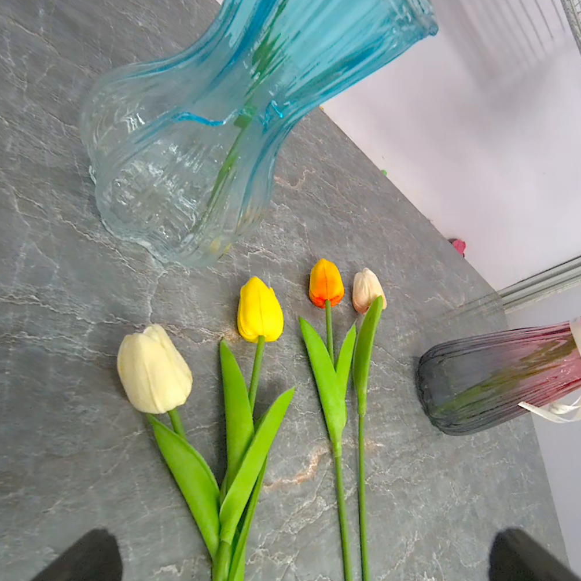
Input: An arm moving in from the image's right side grabs the first object it reaches horizontally. Which is it, the teal-blue vase @ (187,120) or the orange tulip @ (326,284)?
a: the teal-blue vase
b: the orange tulip
Output: b: the orange tulip
Input: If this photo were printed as a transparency, would the maroon vase @ (484,373) appear on the left or right when viewed face-down?
a: right
b: left
Output: b: left
Input: If you packed items into a bag while scanning the picture left to right, would the maroon vase @ (484,373) go in after the orange tulip @ (326,284)?
a: yes
b: no
Output: a: yes
